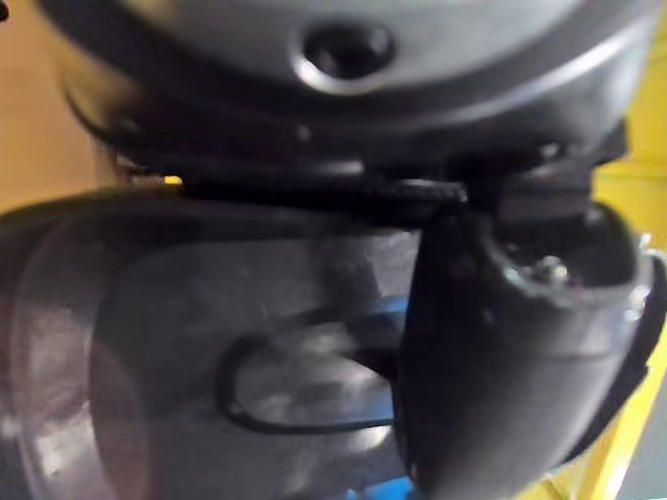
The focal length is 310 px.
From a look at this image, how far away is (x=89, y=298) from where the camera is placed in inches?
3.16

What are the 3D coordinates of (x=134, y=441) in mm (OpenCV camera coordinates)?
(-62, 51, 90)

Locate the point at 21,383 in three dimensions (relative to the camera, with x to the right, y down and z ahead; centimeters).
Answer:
(-8.2, 2.9, 7.6)

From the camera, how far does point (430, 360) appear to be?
6.5cm

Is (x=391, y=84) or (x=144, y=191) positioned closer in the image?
(x=391, y=84)

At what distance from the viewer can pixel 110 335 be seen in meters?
0.084

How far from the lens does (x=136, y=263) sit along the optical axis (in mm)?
79

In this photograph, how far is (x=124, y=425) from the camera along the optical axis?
0.089 m

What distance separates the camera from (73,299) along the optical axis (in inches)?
3.12

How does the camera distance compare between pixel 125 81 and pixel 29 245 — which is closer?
pixel 125 81

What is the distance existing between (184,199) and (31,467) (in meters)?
0.081

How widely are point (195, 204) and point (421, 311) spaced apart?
5.7cm

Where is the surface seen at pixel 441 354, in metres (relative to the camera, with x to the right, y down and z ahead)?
(0.019, 0.017, 0.062)

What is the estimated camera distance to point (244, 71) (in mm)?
45

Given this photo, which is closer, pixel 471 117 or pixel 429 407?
pixel 471 117

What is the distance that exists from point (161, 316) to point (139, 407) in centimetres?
2.9

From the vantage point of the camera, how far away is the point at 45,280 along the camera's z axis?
0.245 feet

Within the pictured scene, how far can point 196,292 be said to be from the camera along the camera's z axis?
8.3 cm

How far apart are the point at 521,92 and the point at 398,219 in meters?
0.038

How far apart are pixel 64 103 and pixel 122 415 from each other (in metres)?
0.625

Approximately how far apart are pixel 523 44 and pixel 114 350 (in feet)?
0.363
